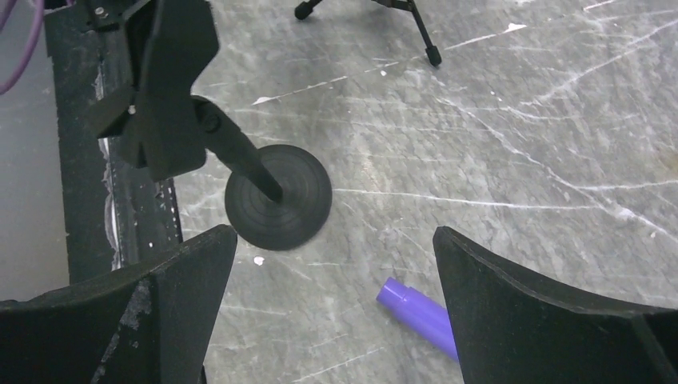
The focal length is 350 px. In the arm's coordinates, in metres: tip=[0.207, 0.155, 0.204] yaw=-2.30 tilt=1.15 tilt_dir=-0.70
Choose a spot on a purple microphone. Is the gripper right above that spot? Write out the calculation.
Purple microphone: at (417, 311)
Going straight down, the gripper lands at: (353, 264)
Offset right in the image ≈ 0.057 m
Offset up in the image ≈ -0.041 m
Image right, in the arm's axes = (cos(yaw), sin(yaw)) = (cos(-2.30), sin(-2.30)) = (-0.666, -0.746)
Image up, in the arm's axes = (-sin(yaw), cos(yaw)) = (0.746, -0.666)
Move = offset right * image right + offset up * image up = 0.057 * (-0.666, -0.746) + (-0.041) * (0.746, -0.666) = (-0.069, -0.015) m
New position = tip + move = (0.207, 0.155) + (-0.069, -0.015) = (0.138, 0.140) m
Distance to move = sqrt((-0.069)^2 + (-0.015)^2) = 0.071 m
Lined up (within 0.02 m)? 0.071 >= 0.02, so no
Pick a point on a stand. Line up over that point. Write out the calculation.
Stand: at (434, 58)
Going straight down, the gripper lands at: (353, 264)
Offset right in the image ≈ 0.090 m
Offset up in the image ≈ 0.223 m
Image right, in the arm's axes = (cos(yaw), sin(yaw)) = (cos(-2.30), sin(-2.30)) = (-0.666, -0.746)
Image up, in the arm's axes = (-sin(yaw), cos(yaw)) = (0.746, -0.666)
Move = offset right * image right + offset up * image up = 0.090 * (-0.666, -0.746) + 0.223 * (0.746, -0.666) = (0.106, -0.216) m
New position = tip + move = (0.207, 0.155) + (0.106, -0.216) = (0.313, -0.061) m
Distance to move = sqrt(0.106^2 + (-0.216)^2) = 0.241 m
Lined up before the move (within 0.02 m)? 0.241 >= 0.02, so no
